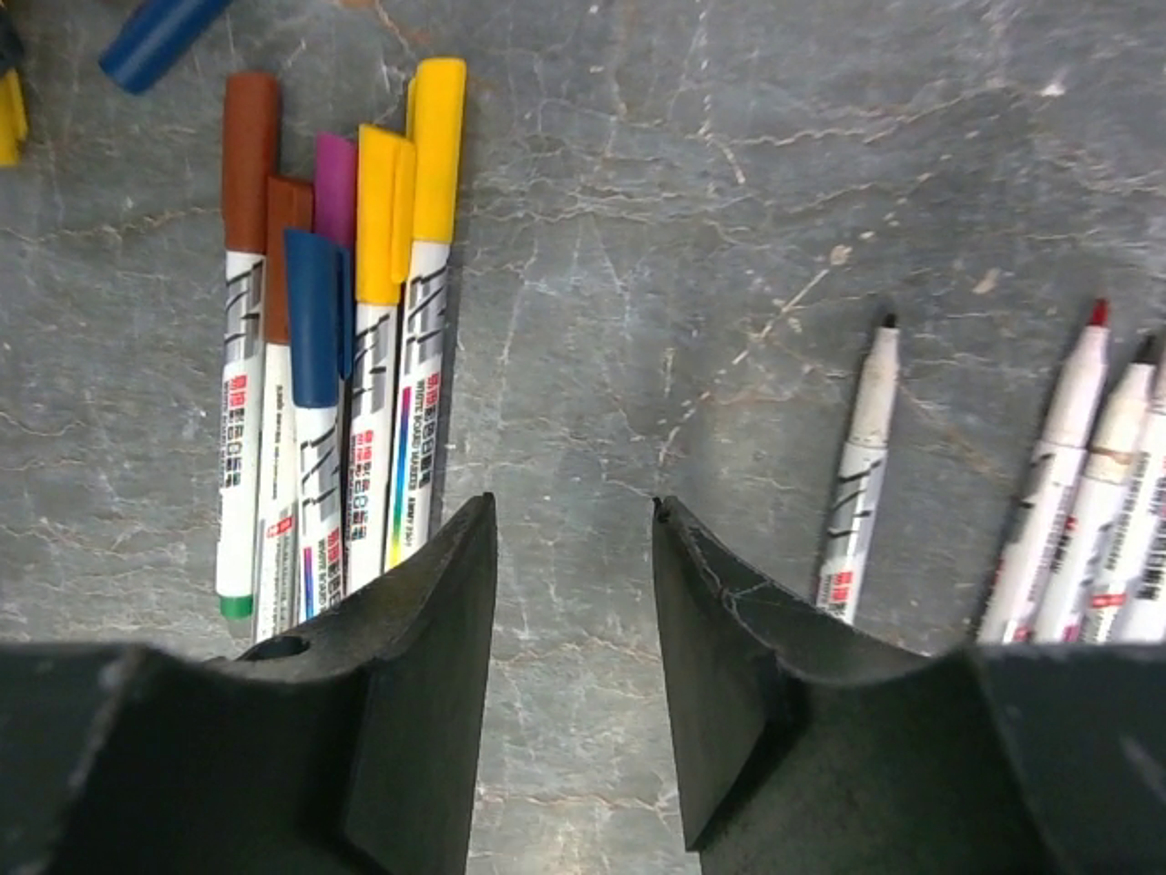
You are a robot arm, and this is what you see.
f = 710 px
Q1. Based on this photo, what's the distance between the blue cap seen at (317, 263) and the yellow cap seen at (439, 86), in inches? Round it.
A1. My estimate is 2 inches.

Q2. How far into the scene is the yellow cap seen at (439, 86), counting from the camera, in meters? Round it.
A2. Its depth is about 0.16 meters.

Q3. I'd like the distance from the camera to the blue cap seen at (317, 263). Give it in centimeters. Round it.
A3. Around 17 centimeters.

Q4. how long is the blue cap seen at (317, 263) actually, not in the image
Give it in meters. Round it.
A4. Roughly 0.04 meters at its longest.

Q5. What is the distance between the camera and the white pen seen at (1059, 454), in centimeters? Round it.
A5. I'd estimate 17 centimeters.

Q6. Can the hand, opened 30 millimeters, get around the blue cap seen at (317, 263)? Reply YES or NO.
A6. YES

